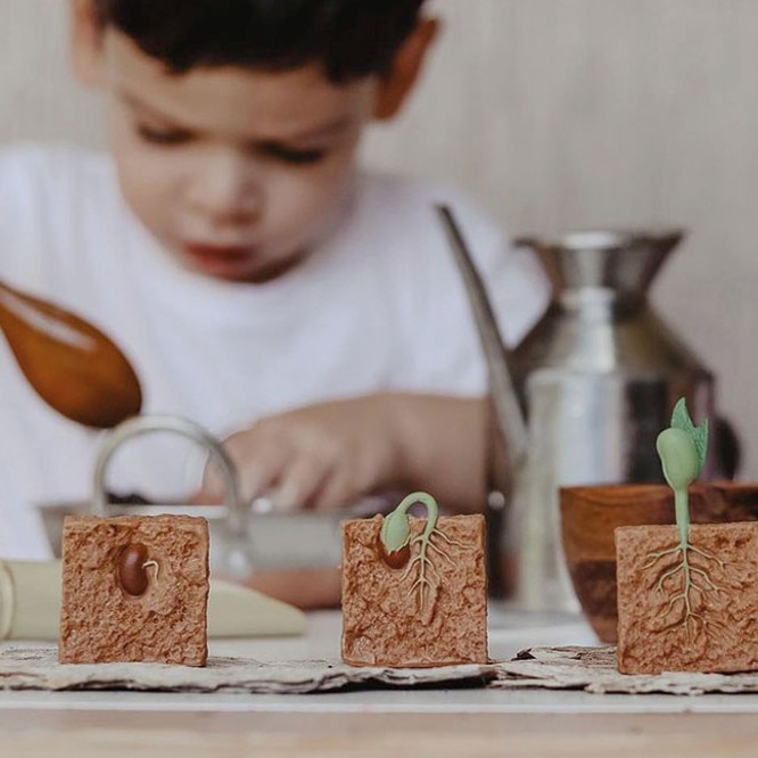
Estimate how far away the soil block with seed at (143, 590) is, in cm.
76.1
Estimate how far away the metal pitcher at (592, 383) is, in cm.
103.2
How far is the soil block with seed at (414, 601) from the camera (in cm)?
75.8
